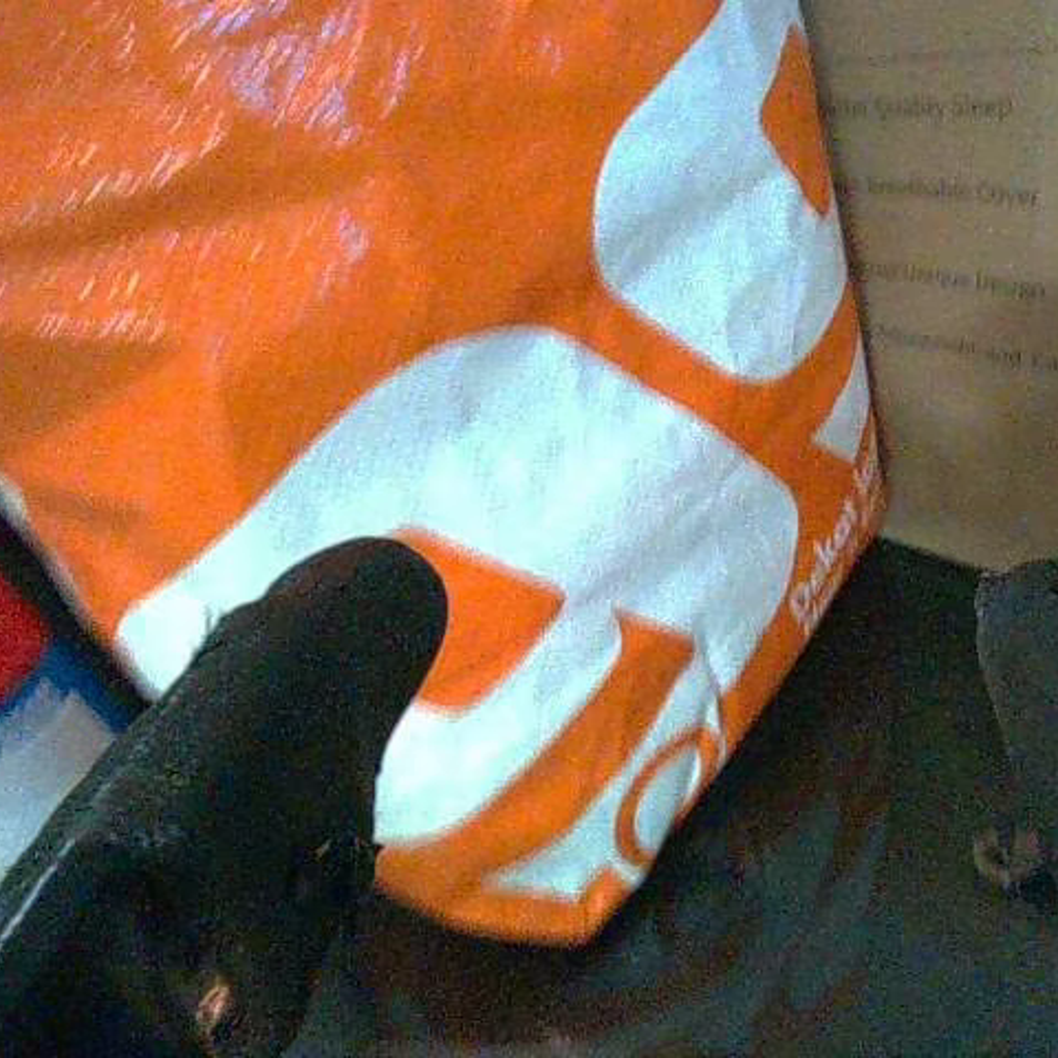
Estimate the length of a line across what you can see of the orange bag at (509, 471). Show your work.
Real size ≈ 32.3 cm
Edge pixels: (1, 471), (876, 471)
Size in pixels = 876 - 1 = 875 px
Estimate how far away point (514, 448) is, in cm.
25.5
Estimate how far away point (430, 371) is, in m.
0.233
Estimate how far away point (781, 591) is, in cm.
36.8
